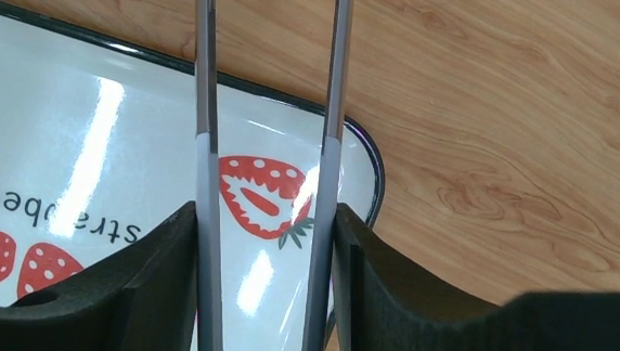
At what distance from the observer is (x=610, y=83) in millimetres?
278

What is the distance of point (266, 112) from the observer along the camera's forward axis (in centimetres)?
25.0

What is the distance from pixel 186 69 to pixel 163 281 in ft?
0.515

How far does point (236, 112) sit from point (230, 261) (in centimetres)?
8.8

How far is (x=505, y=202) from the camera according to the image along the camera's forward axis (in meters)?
0.290

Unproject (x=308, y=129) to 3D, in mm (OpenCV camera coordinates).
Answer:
(-1, -25, 255)

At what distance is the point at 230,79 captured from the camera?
23.6 centimetres

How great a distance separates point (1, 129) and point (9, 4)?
0.067 meters

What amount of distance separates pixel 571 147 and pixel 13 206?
0.325 metres

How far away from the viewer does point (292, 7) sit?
24.3 cm

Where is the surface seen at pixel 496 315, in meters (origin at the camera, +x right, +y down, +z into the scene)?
(0.016, 0.012, 0.042)

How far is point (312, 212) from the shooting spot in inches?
10.66

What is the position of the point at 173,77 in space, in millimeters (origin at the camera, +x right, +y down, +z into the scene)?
(-72, -52, 240)

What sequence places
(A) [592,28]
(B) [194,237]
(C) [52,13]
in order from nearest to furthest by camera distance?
(B) [194,237]
(C) [52,13]
(A) [592,28]

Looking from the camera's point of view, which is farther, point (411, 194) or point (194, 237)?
point (411, 194)

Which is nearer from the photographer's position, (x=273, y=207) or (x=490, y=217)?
(x=273, y=207)

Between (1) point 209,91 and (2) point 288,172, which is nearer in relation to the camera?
(1) point 209,91

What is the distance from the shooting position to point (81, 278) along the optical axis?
0.279 feet

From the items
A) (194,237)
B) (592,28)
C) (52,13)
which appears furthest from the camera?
(592,28)

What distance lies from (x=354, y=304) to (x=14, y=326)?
6.9 centimetres

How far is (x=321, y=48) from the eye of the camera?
251 mm

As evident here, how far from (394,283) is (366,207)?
179 millimetres

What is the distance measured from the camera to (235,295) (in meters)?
0.280
